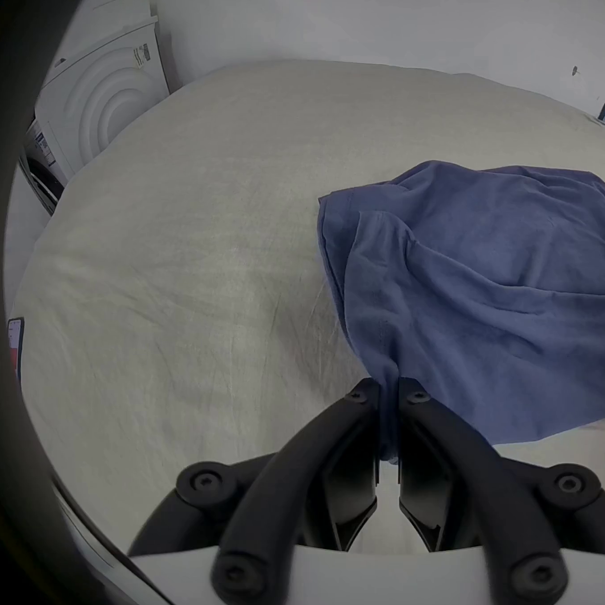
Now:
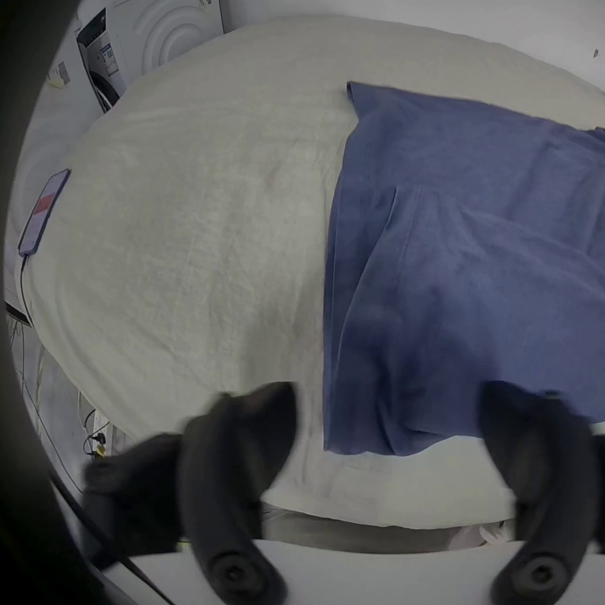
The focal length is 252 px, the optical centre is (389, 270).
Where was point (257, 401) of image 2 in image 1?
on the gripper
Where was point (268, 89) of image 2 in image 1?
[169, 252]
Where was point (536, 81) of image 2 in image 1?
[520, 132]
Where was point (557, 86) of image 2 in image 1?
[543, 130]
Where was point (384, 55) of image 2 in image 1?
[320, 144]
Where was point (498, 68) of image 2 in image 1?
[474, 125]
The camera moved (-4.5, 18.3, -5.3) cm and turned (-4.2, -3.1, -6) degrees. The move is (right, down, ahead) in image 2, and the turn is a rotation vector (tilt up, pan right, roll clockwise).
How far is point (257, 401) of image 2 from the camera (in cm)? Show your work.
Same point in image 1: it moves with the camera, so can't triangulate
Depth ≈ 7.3 cm
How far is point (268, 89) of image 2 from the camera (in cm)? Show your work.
Same point in image 1: (169, 252)
Lens distortion: too large to triangulate
Depth ≈ 24.9 cm
